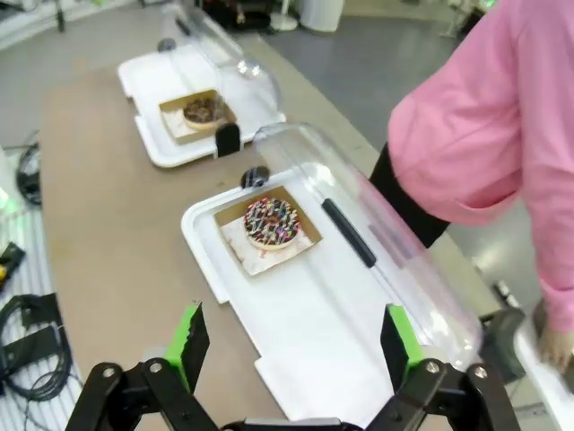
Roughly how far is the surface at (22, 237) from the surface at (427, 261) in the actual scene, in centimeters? 88.0 centimeters
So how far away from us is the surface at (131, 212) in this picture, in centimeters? 55.0 centimeters
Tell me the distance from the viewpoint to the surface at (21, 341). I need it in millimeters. 486 millimeters
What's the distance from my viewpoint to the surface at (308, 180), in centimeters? 40.4 centimeters
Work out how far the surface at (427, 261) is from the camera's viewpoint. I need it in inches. 14.8 inches
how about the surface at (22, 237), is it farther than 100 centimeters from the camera no
